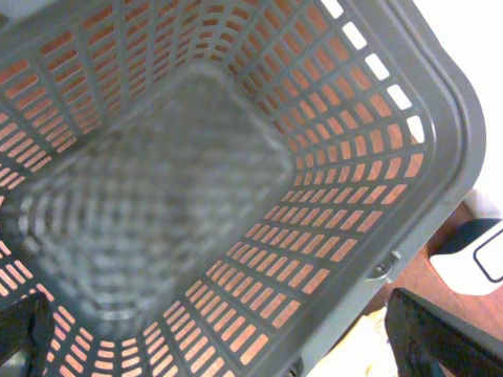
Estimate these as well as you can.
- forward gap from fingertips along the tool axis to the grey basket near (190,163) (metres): 0.366
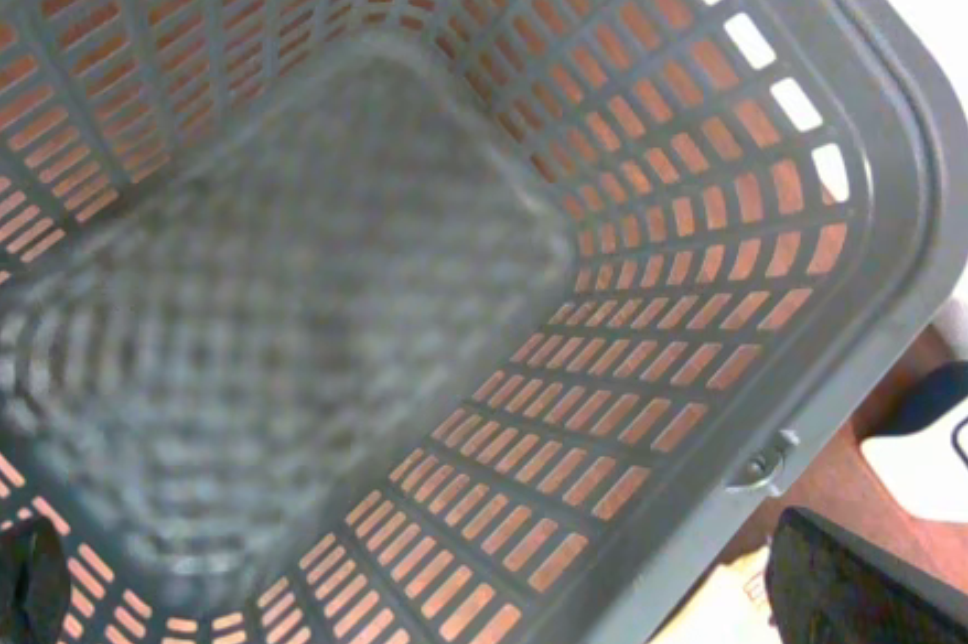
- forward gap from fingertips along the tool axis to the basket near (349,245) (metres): 0.365
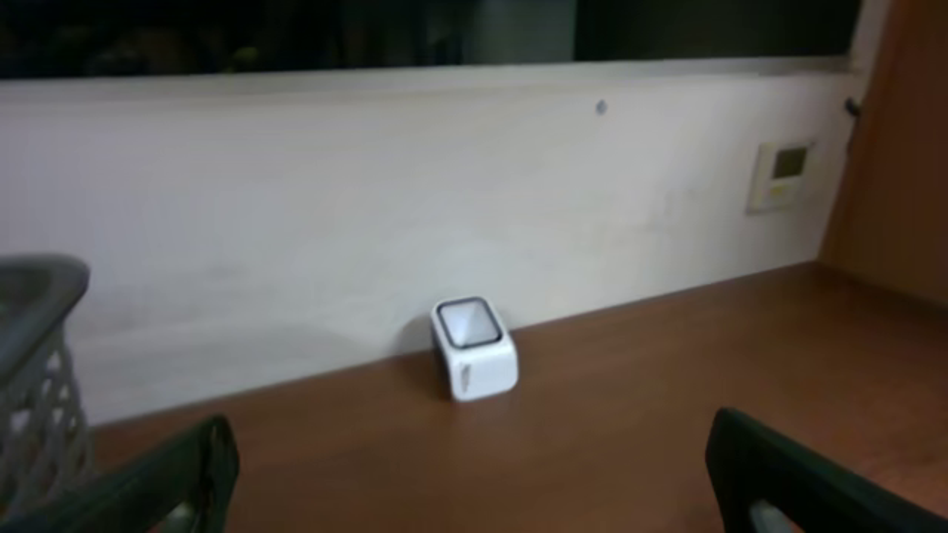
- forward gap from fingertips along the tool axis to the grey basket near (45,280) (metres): 0.207
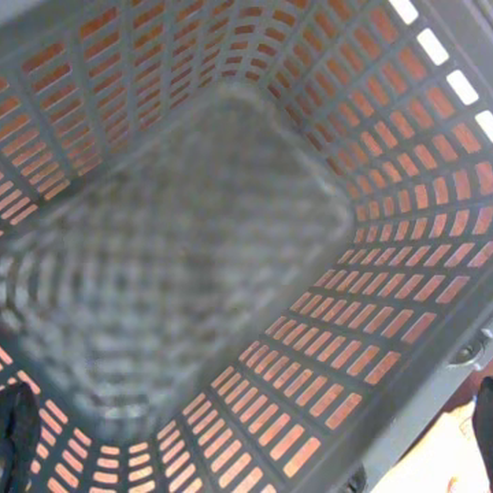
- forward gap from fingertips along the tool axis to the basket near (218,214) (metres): 0.366
